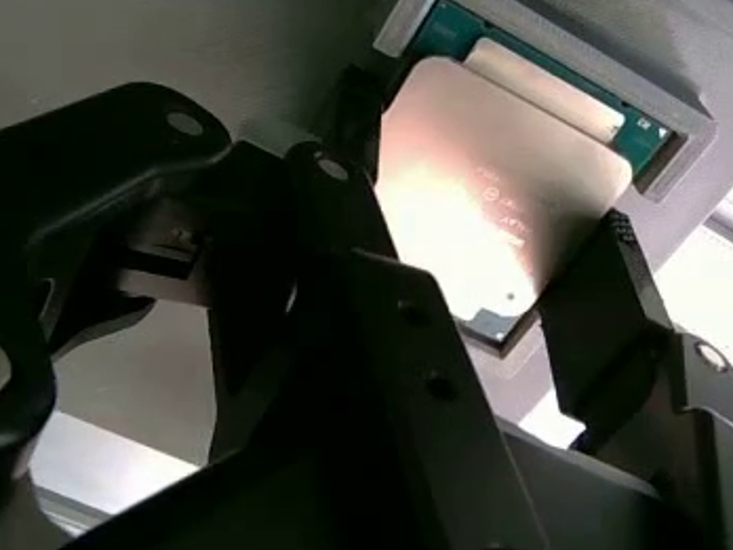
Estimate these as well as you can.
Operator: What's the range from the camera to the cpu @ (462, 163)? In cm, please. Number only.
Robot: 14.0
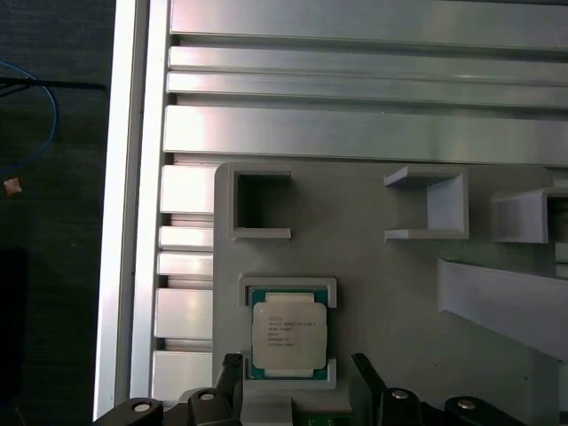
Operator: What's the range from the camera to the spot at (402, 240)? In cm, please. Number only.
Robot: 22.0
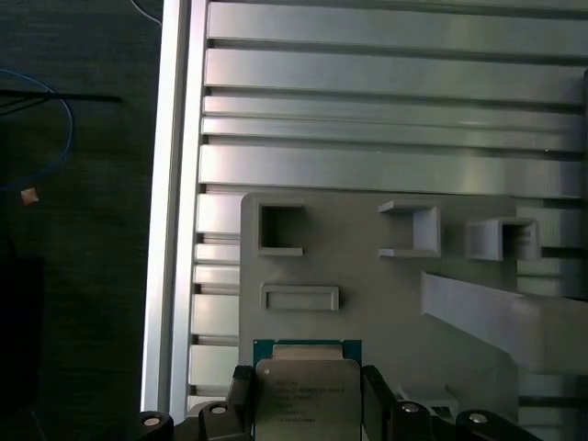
Operator: What's the range from the camera to the cpu @ (307, 385)? In cm, please. Number only.
Robot: 13.9
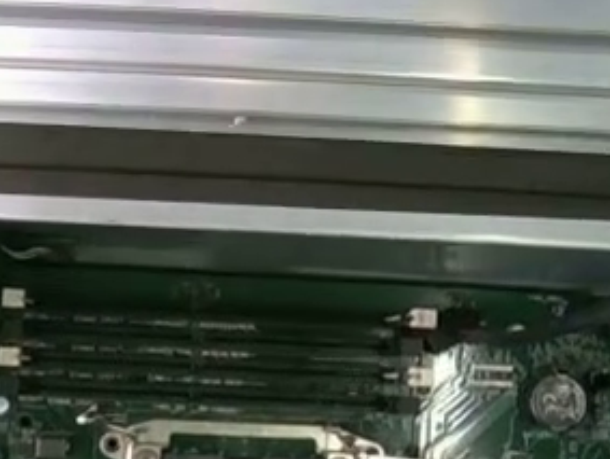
Operator: What's the range from the camera to the spot at (348, 186)? In cm, please. Number only.
Robot: 16.9
